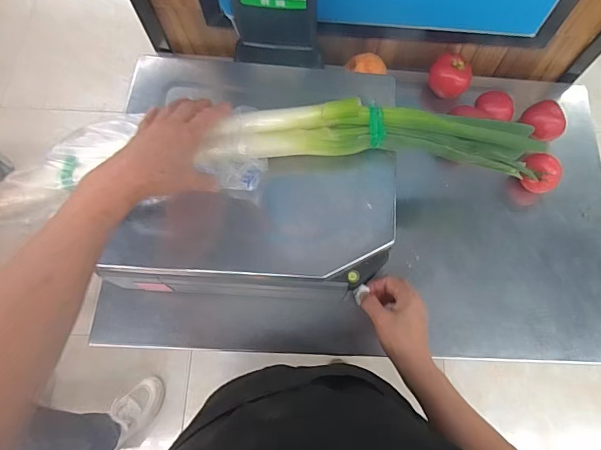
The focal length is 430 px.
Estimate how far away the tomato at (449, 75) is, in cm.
75.3
